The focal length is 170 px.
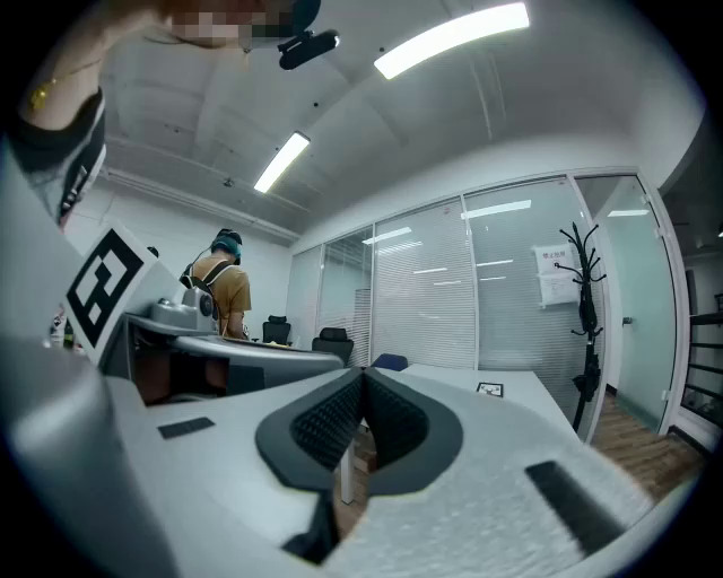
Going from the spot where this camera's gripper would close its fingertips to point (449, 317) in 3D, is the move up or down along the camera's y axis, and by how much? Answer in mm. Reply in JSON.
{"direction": "down", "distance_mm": 256}

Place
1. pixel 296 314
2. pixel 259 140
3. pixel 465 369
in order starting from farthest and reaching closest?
1. pixel 296 314
2. pixel 259 140
3. pixel 465 369

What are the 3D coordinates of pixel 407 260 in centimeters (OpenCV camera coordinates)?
(44.2, -22.8, 172.3)

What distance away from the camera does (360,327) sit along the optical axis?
6.421 ft

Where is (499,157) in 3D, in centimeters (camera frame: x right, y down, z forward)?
(134.9, -124.7, 117.9)

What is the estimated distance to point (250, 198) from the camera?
2.86 meters

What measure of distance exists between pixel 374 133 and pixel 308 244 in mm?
2160

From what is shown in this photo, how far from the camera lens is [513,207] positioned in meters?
1.10

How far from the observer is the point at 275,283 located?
3182 millimetres

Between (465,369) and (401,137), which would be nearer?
(465,369)

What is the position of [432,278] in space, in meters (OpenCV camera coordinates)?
(0.629, -0.035, 1.516)

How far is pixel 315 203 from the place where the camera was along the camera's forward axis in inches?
127.57

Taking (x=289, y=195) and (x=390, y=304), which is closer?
(x=390, y=304)

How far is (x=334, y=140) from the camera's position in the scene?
2061mm

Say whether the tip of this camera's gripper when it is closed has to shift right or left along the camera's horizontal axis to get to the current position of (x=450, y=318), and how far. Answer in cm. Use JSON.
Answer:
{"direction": "right", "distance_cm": 73.8}

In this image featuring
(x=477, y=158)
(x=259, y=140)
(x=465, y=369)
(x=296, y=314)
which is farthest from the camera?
(x=296, y=314)

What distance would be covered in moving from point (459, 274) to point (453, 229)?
441mm

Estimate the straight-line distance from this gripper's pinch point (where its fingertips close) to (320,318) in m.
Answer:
2.55

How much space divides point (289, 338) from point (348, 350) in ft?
5.47

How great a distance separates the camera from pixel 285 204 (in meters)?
3.26

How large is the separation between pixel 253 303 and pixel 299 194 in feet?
7.87

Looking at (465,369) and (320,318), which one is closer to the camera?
(465,369)

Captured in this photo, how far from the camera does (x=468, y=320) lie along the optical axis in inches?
48.91

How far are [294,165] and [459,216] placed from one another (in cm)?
273.4

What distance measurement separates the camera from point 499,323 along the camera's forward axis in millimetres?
1081

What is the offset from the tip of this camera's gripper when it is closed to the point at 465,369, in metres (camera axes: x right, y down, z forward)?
(0.814, 0.649, 1.036)

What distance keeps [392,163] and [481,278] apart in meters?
1.94
